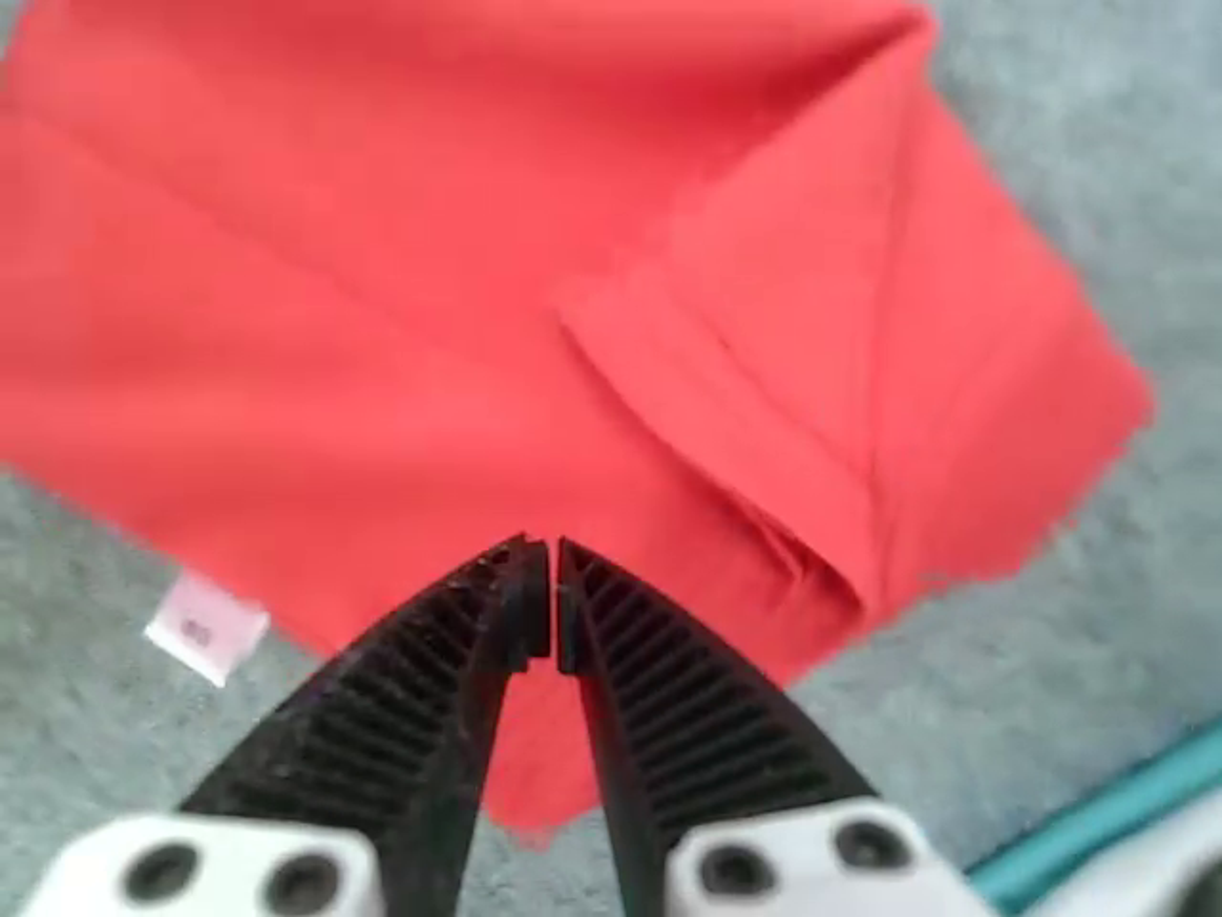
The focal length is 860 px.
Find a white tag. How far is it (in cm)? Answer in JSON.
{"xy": [201, 625], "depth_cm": 18.4}
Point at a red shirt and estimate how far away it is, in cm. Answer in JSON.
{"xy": [478, 287], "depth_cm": 15.9}
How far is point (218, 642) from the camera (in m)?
0.19
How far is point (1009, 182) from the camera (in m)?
0.16
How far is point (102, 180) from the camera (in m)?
0.16
